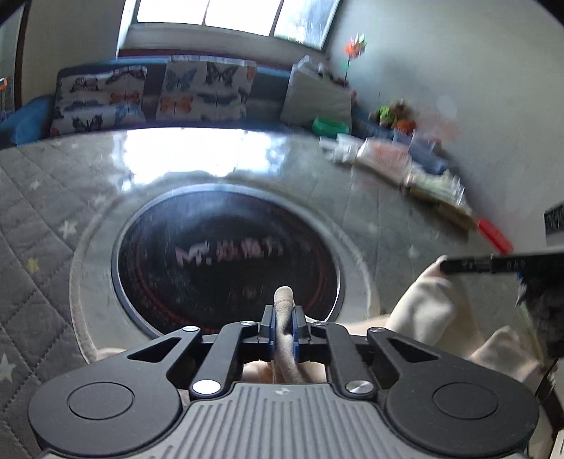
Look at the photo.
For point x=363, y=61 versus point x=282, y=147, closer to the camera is point x=282, y=147.
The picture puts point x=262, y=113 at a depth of 173.4 cm.
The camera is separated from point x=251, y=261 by 26.0 cm.
